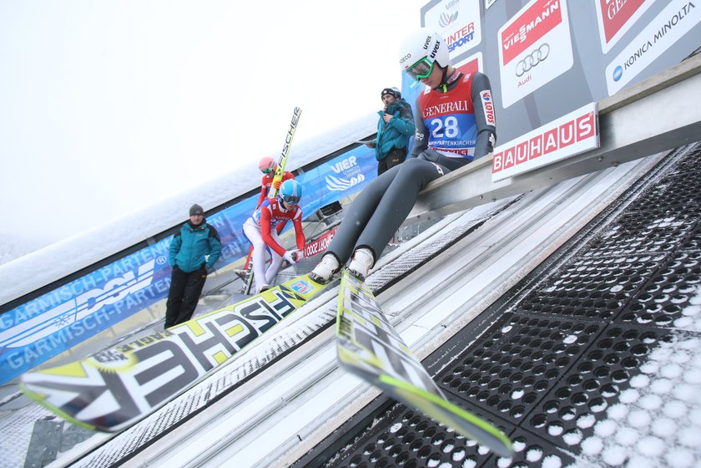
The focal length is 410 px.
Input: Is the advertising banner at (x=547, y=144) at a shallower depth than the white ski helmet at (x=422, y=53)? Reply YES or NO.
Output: YES
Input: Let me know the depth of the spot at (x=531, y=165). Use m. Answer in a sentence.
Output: The spot at (x=531, y=165) lies at roughly 1.860 metres from the camera.
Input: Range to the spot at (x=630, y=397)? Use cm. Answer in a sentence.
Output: In this image, the depth of the spot at (x=630, y=397) is roughly 111.0 centimetres.
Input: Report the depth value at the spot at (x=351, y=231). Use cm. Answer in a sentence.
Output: Seen from the camera, the spot at (x=351, y=231) lies at a depth of 219.0 centimetres.
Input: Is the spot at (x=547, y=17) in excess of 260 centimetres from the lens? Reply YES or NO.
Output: YES
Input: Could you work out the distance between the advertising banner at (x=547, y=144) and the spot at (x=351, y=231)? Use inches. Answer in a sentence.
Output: The actual distance between the advertising banner at (x=547, y=144) and the spot at (x=351, y=231) is close to 39.8 inches.
